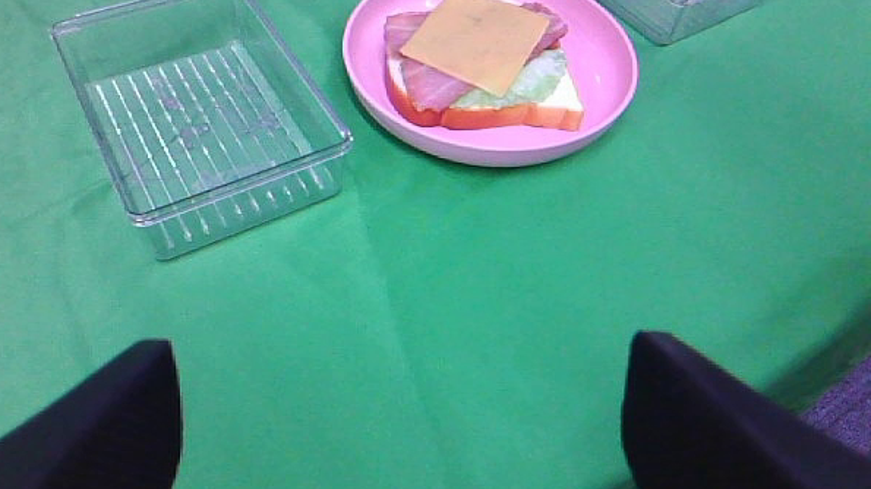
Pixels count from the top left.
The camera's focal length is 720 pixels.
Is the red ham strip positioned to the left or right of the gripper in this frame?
Right
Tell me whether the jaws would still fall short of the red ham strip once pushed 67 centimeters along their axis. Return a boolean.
False
